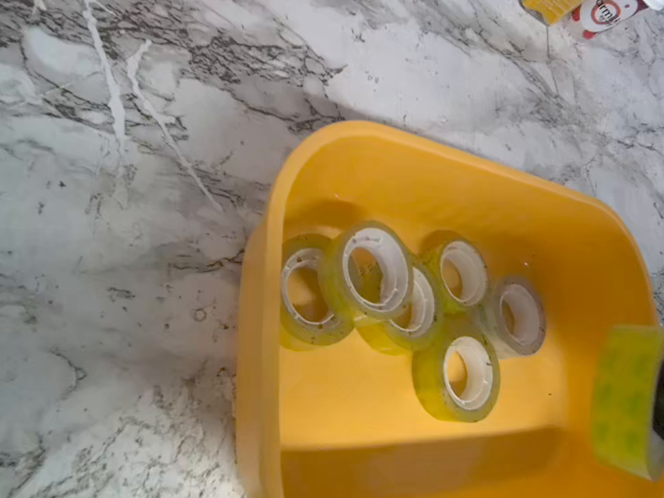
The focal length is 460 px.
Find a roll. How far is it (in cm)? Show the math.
Position in the image: (312, 331)
Edges: (316, 235), (316, 347)
Apparent size = 347 − 235 = 112 px
True size ≈ 4.6 cm
Depth = focal length × true size ÷ apparent size = 460 × 4.6 ÷ 112 = 18.9 cm
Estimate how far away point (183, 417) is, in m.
0.178
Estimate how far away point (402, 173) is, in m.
0.203
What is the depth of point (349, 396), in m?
0.215
